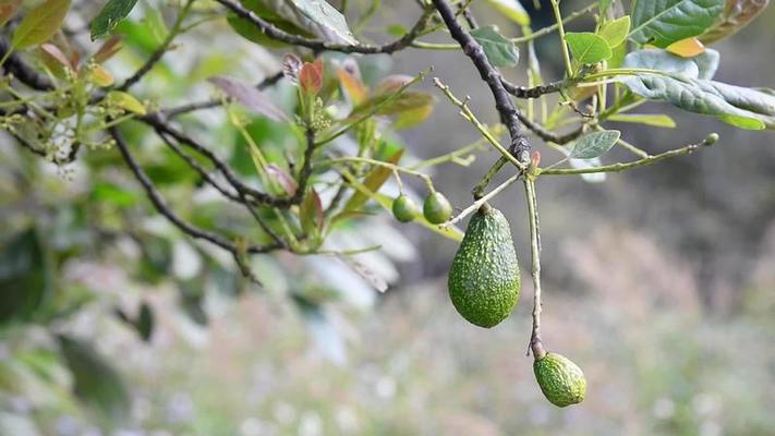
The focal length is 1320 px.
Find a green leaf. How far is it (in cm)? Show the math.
Pixel: (674, 62)
Edges: (625, 59), (717, 65)
Apparent size = sqrt((717 - 625)**2 + (65 - 59)**2) = 92 px
Physical size ~ 8.4 cm
Depth = focal length * physical size / apparent size = 1320 * 8.4 / 92 = 120.5 cm
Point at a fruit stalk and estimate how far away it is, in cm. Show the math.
Pixel: (535, 268)
Edges: (531, 177), (537, 358)
Apparent size = sqrt((537 - 531)**2 + (358 - 177)**2) = 181 px
Physical size ~ 13.5 cm
Depth = focal length * physical size / apparent size = 1320 * 13.5 / 181 = 98.5 cm
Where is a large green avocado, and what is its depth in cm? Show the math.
Pixel: (485, 270)
Edges: (482, 326), (488, 206)
Apparent size = sqrt((488 - 482)**2 + (326 - 206)**2) = 120 px
Physical size ~ 9.4 cm
Depth = focal length * physical size / apparent size = 1320 * 9.4 / 120 = 103.4 cm
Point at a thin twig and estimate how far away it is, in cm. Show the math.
Pixel: (629, 165)
Edges: (540, 173), (714, 141)
Apparent size = sqrt((714 - 540)**2 + (173 - 141)**2) = 177 px
Physical size ~ 13.5 cm
Depth = focal length * physical size / apparent size = 1320 * 13.5 / 177 = 100.7 cm
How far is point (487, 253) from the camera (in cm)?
103.8
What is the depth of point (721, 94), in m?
1.070
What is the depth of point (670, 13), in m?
1.152
